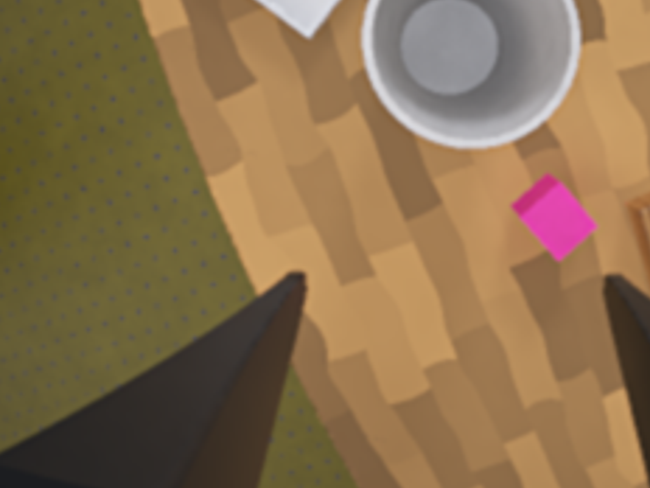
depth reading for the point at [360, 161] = 34.5 centimetres
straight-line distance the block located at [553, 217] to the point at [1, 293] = 126.4 centimetres
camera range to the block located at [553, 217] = 31.4 centimetres
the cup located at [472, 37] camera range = 31.7 centimetres
